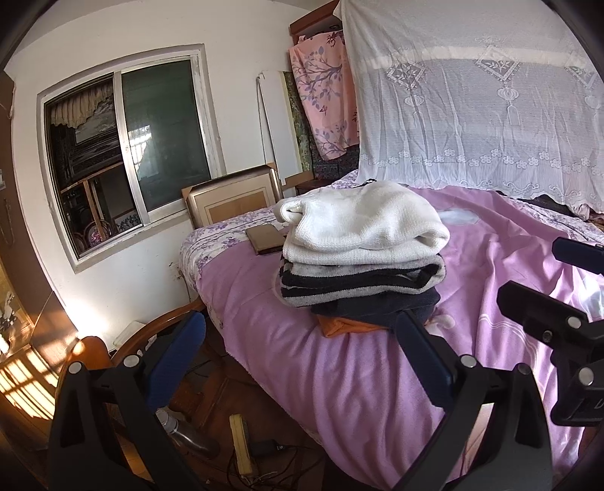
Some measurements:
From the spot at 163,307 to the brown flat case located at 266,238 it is 123.0 centimetres.
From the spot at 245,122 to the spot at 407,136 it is 102.2 centimetres.
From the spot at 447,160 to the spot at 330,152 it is 82.4 centimetres.
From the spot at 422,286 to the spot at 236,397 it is 59.1 centimetres.
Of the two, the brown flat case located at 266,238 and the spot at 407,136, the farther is the spot at 407,136.
